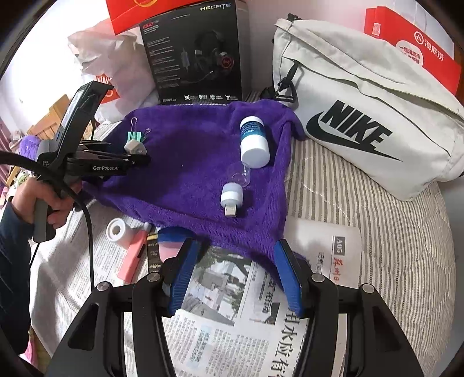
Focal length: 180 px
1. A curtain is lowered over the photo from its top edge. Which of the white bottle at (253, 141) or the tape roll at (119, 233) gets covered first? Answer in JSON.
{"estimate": "the white bottle"}
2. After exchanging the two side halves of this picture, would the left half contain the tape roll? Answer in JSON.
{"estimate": "no"}
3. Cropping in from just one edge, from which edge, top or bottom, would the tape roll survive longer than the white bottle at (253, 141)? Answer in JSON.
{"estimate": "top"}
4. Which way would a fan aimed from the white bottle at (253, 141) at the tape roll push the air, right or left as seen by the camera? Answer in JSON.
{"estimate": "left"}
